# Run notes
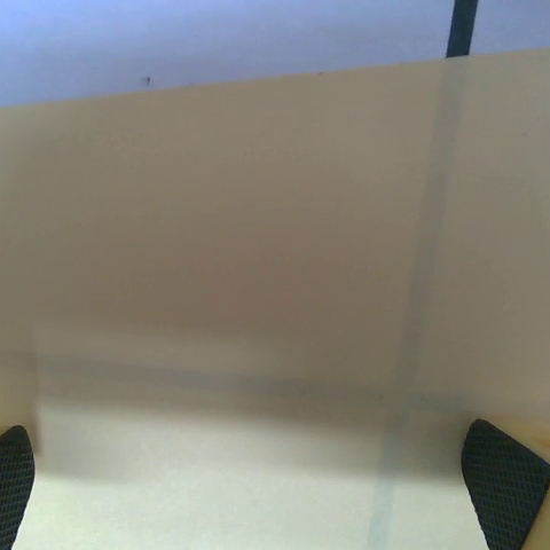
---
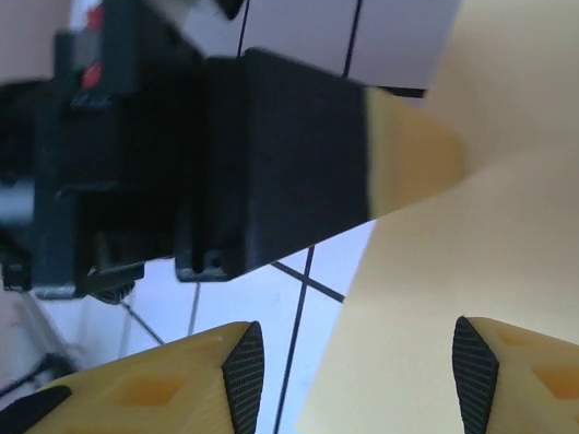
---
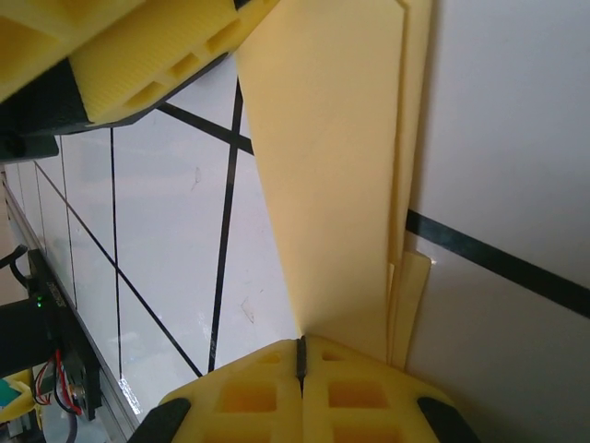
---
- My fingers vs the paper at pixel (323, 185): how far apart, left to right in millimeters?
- right by 4 millimetres
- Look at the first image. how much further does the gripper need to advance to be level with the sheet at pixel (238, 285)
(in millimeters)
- 12 millimetres
